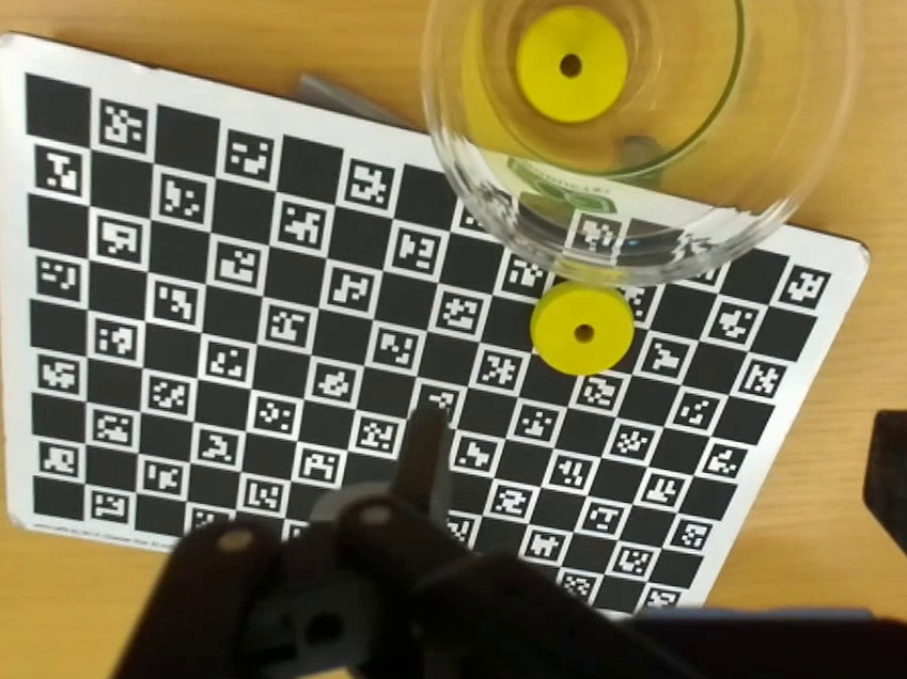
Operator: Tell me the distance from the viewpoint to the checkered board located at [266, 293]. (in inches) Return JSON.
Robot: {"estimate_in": 11.0}
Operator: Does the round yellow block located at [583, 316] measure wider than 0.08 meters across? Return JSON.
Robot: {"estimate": false}
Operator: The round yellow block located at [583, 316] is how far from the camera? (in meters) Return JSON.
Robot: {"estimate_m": 0.277}
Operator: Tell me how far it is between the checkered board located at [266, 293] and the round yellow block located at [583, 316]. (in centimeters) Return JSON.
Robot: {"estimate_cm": 11.4}
